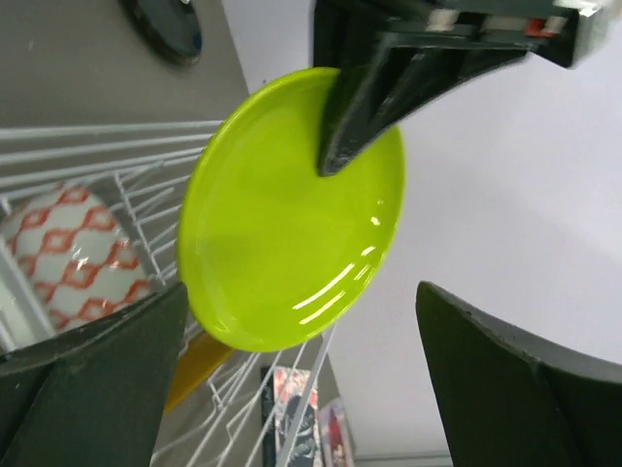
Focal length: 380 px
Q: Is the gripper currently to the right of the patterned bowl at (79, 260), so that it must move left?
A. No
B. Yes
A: B
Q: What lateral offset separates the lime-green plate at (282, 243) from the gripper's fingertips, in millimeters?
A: 12 millimeters to the left
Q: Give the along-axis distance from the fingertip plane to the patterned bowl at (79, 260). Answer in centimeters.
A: 3.2 centimeters
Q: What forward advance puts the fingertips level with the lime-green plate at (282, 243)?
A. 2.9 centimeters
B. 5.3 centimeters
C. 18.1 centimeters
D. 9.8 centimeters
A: B
